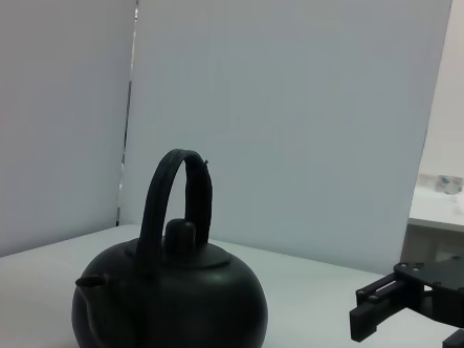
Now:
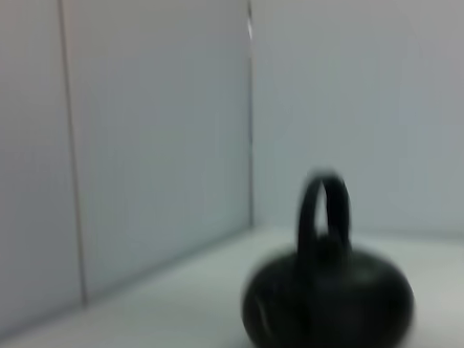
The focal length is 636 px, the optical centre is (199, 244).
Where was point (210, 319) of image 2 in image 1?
[40, 318]
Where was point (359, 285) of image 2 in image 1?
[210, 291]
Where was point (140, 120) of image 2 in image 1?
out of view
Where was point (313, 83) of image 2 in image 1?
[196, 78]
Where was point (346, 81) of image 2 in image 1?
[230, 81]
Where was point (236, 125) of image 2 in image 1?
[108, 110]
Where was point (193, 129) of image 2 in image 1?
[56, 103]
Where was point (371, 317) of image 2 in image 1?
[219, 329]
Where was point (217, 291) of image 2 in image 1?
[58, 288]
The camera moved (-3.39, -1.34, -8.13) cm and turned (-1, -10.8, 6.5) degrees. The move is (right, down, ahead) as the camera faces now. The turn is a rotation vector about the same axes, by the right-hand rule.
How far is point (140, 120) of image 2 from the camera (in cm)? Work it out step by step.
In image 1: out of view, so can't triangulate
Estimated depth: about 74.1 cm
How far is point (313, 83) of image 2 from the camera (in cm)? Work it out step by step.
In image 1: (196, 78)
Lens distortion: small
With the camera's turn undone = (196, 78) rotated by (1, 10.8, -6.5) degrees = (297, 58)
Parallax in y = 58 - 83 = -25 px
Pixels from centre = 58 - 244 = -186 px
Depth = (focal length * move down - pixels from centre * move ahead) / parallax = (636 * (-1.34) - (-186) * (-8.13)) / (-25) = (-852.24 - 1512.18) / (-25) = -2364.42 / (-25) = 94.6 cm
